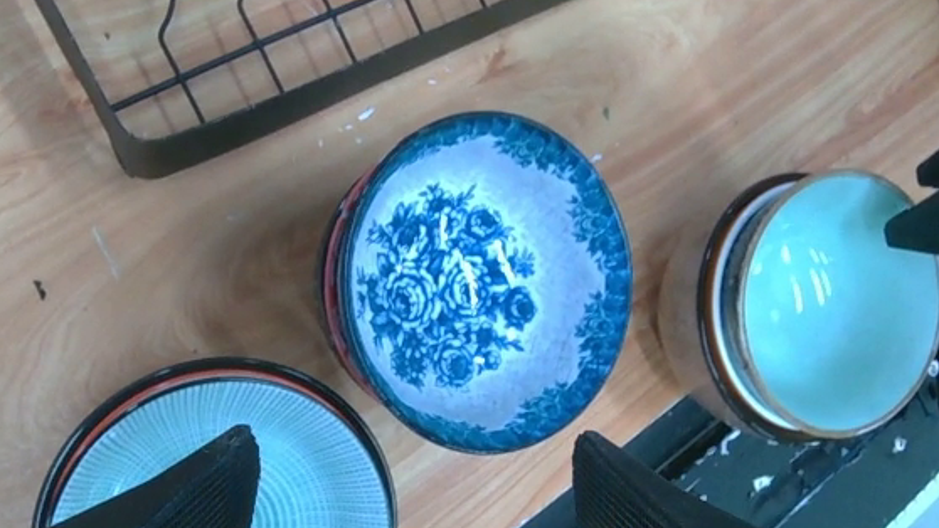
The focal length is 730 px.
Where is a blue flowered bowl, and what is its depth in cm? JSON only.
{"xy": [485, 258], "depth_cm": 30.2}
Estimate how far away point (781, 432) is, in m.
0.332
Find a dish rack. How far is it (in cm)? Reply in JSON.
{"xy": [228, 31], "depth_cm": 31.8}
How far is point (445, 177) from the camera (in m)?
0.278
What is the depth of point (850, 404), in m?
0.335
